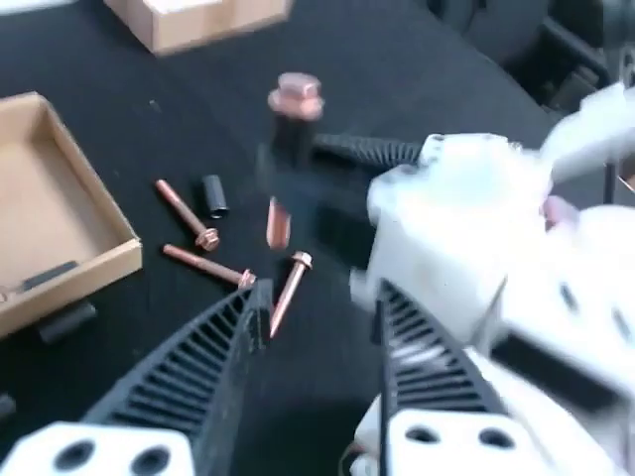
the box near [100, 260] or the loose sleeve near [215, 194] nearer to camera
a. the loose sleeve
b. the box
b.

Give me the range from the camera to pixel [209, 247].
a. 38cm
b. 71cm
a.

Tell me the distance from the viewpoint to pixel [61, 38].
a. 25cm
b. 88cm
c. 47cm
c.

Estimate the camera's range to pixel [300, 278].
a. 85cm
b. 39cm
b.

